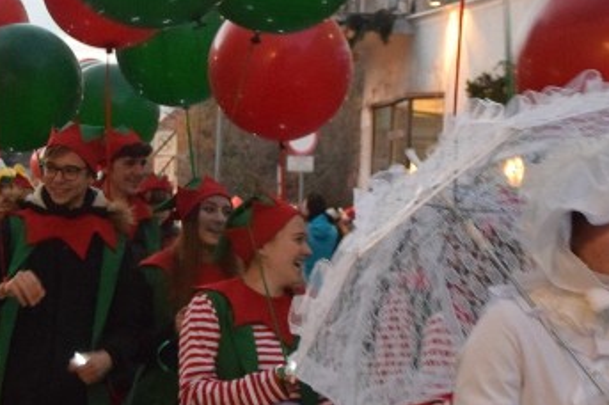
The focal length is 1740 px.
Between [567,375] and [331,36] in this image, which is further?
[331,36]

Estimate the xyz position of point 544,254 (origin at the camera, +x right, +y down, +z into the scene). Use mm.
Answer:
(494, 108, 3652)

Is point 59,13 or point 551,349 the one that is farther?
point 59,13

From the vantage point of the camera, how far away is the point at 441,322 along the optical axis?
169 inches

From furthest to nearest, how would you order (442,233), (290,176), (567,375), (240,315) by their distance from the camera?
(290,176)
(240,315)
(442,233)
(567,375)

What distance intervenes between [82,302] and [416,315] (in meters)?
2.45

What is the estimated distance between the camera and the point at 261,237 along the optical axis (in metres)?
5.53

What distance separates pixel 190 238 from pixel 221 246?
72cm

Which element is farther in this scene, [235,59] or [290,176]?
[290,176]

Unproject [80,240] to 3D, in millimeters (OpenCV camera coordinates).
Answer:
(-844, 145, 6538)

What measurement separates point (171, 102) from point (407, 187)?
4.86 meters

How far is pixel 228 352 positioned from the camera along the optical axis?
5.50 metres

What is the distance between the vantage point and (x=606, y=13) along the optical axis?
18.4ft

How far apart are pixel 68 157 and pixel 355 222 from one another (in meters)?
2.64

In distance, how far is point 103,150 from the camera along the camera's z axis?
28.5 ft

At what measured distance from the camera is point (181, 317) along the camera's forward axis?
18.4 ft

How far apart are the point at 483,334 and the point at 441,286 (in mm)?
660

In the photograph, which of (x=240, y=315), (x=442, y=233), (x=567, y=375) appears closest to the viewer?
(x=567, y=375)

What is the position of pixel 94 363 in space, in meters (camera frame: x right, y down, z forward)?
(-0.75, 0.58, 6.21)

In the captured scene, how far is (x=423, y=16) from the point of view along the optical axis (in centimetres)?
2501

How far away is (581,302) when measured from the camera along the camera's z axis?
3.64 meters

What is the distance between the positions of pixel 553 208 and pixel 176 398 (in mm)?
3070

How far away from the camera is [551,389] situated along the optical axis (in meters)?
3.55
